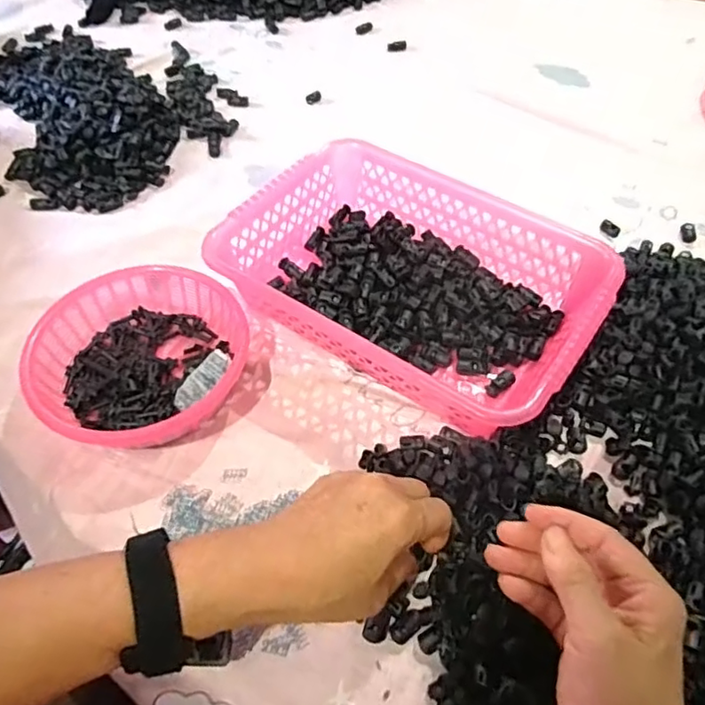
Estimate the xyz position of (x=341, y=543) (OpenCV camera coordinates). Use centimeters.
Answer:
(-0.6, 10.4, 32.6)

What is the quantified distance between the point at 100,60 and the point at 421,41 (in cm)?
44.8

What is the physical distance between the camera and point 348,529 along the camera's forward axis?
0.331 m

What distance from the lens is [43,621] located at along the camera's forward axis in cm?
27.8

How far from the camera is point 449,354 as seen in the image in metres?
0.518

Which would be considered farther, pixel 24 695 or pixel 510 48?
pixel 510 48

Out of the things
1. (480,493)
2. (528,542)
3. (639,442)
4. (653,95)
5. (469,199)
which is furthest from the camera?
(653,95)

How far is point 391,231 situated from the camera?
0.592 meters

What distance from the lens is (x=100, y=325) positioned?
0.533m

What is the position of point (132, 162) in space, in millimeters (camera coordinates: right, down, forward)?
(-244, -212, 665)

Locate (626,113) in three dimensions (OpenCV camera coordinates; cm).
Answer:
(35.0, -30.6, 76.3)

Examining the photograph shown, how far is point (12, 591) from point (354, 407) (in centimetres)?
27.0

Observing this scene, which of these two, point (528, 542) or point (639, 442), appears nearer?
point (528, 542)

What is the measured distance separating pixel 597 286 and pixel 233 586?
371 mm

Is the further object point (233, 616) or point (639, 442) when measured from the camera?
point (639, 442)

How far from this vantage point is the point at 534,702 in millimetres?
350

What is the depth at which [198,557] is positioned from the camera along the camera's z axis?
307 millimetres

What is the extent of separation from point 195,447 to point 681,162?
0.641 metres

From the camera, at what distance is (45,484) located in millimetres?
451

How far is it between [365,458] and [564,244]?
0.842ft

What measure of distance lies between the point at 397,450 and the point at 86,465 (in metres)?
0.238

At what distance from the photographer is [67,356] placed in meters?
0.508

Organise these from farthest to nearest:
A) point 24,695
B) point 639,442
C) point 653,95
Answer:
point 653,95 → point 639,442 → point 24,695
